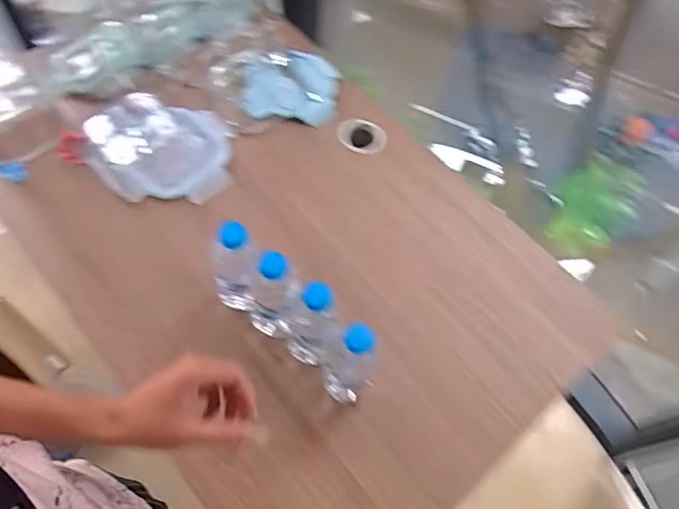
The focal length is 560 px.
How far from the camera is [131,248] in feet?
2.54

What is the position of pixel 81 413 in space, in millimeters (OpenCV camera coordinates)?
(-210, 130, 460)

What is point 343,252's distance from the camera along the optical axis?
825mm

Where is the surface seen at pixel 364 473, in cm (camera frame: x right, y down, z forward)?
(3.1, 26.8, 68.9)

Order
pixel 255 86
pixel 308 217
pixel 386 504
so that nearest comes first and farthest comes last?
pixel 386 504 → pixel 308 217 → pixel 255 86

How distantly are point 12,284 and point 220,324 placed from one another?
0.61 m

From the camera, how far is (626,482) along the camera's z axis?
1.30 m

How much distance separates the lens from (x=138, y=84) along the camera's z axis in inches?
33.51

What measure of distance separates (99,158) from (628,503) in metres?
1.31

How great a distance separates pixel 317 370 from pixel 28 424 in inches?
14.17

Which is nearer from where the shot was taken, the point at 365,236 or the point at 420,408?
the point at 420,408

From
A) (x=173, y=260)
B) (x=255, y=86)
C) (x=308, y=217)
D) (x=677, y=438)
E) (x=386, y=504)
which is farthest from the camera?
(x=677, y=438)

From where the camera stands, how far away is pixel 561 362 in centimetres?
80.7

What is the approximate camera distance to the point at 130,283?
2.478ft

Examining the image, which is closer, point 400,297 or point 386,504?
point 386,504

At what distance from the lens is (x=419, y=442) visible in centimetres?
70.5

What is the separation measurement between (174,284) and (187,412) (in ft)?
0.98

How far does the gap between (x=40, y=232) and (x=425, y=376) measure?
565 millimetres

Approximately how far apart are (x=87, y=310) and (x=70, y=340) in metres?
0.43

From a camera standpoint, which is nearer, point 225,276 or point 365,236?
point 225,276

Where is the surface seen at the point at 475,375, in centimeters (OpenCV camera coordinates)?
(18.3, 16.2, 75.8)

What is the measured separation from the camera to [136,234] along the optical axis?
78.5 cm

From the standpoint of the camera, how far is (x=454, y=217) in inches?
34.25
